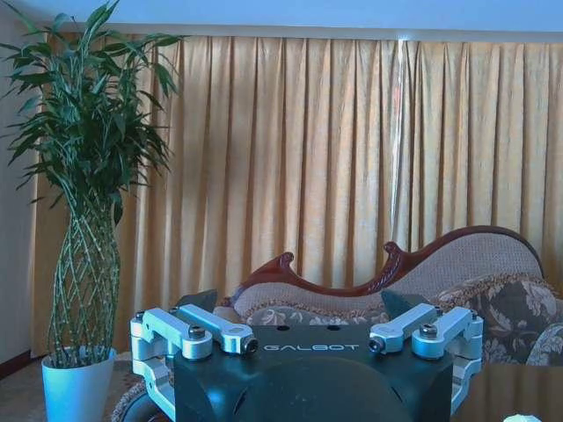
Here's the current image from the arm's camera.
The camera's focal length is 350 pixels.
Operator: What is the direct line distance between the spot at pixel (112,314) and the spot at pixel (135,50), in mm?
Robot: 1380 mm.
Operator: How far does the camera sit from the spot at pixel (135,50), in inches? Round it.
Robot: 70 in.
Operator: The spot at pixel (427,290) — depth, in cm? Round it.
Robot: 177 cm.
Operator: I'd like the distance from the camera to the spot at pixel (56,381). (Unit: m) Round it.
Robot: 1.62 m.
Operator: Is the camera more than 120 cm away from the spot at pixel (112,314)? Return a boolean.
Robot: True
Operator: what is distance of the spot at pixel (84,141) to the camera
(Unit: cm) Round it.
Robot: 165 cm.
